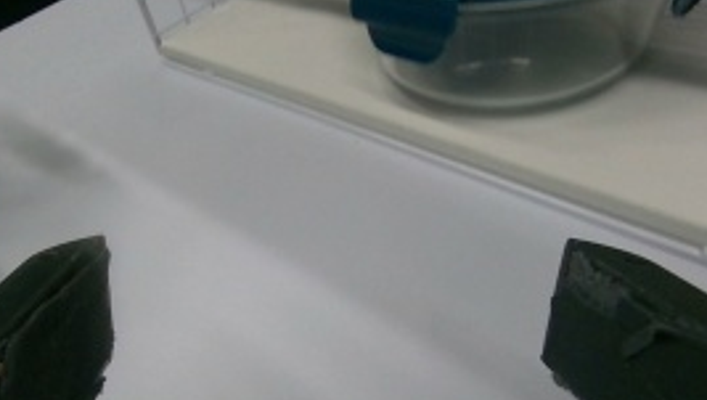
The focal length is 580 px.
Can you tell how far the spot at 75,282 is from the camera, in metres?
around 0.074 metres
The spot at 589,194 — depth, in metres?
around 0.236 metres
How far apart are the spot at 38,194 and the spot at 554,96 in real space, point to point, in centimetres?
around 26.8 centimetres
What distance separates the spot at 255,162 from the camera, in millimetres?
around 296 millimetres
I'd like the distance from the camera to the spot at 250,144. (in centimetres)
around 31.0 centimetres
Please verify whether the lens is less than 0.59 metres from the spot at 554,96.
yes
